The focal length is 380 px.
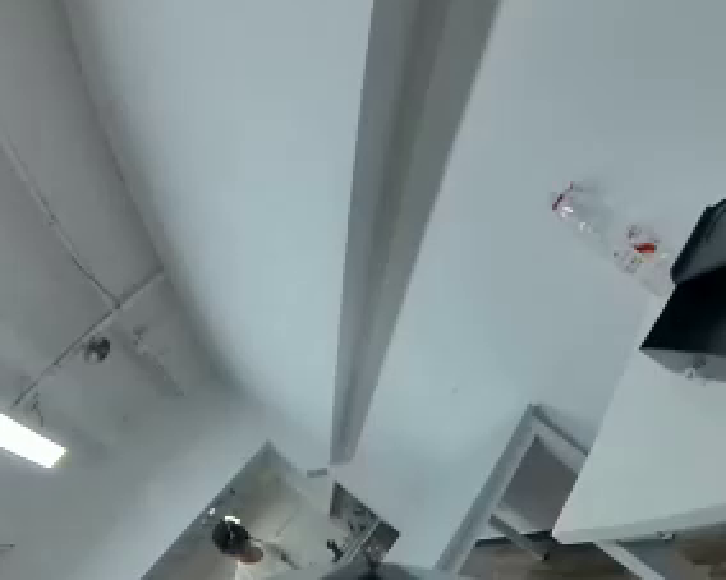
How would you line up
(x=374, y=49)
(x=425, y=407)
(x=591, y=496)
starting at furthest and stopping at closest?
(x=425, y=407), (x=374, y=49), (x=591, y=496)

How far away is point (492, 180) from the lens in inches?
35.15

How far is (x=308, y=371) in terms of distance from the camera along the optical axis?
2.045 meters

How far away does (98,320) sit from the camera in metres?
2.549

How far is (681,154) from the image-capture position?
57.6cm

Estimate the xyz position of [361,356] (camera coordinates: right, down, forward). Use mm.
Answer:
(-7, 321, 1864)

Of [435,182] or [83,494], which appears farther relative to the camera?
[83,494]

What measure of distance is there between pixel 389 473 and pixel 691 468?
9.196 feet

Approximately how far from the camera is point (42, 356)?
226.3 cm

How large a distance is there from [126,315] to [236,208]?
1.834 m

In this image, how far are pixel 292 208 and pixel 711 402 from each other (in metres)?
1.134

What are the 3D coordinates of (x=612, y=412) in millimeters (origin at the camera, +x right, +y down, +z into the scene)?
(410, 185, 539)

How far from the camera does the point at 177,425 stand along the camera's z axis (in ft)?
11.502

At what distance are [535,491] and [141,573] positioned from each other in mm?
3372

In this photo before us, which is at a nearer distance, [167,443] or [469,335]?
[469,335]

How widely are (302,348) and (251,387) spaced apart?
5.440 feet

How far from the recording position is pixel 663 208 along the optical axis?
0.648 meters

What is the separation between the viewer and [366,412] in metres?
2.284

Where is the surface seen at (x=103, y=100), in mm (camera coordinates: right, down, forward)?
(-1244, -973, 1675)

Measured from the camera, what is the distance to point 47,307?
2.151 meters

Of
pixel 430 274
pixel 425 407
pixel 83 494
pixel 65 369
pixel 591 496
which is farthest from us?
pixel 83 494

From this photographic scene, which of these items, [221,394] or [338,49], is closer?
[338,49]

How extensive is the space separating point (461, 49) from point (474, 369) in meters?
1.000
